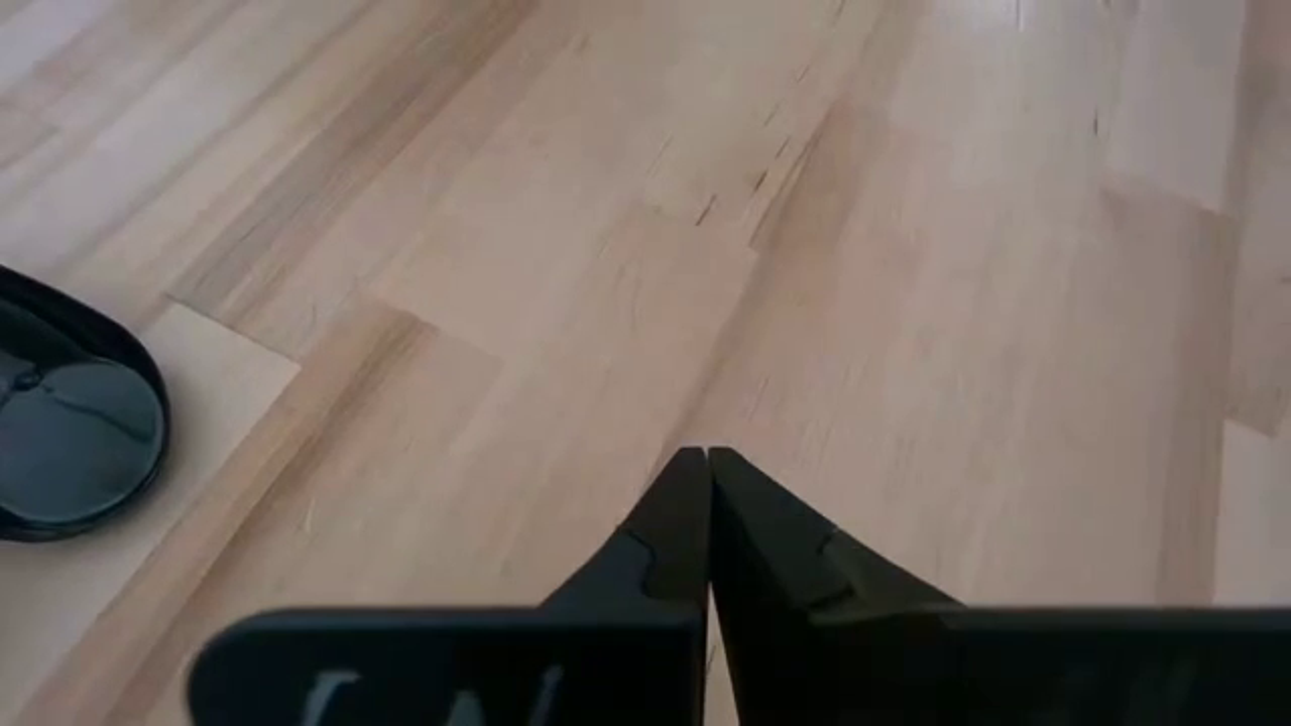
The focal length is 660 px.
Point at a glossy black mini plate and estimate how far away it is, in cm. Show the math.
Location: (83, 386)
Endpoints: (84, 307), (84, 531)
Span in the image = 531 - 307 = 224 px
Actual span ≈ 5.3 cm
Depth = focal length · actual span / span in the image = 660 · 5.3 / 224 = 15.6 cm
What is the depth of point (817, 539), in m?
0.073
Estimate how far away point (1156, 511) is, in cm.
17.1
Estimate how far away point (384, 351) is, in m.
0.173
